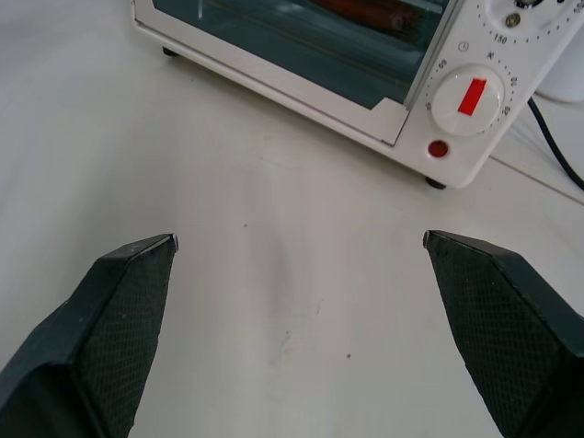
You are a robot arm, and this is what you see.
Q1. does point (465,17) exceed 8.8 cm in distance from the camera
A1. yep

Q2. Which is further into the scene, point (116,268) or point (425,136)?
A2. point (425,136)

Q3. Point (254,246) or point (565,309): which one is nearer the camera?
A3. point (565,309)

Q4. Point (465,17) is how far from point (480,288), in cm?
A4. 18.8

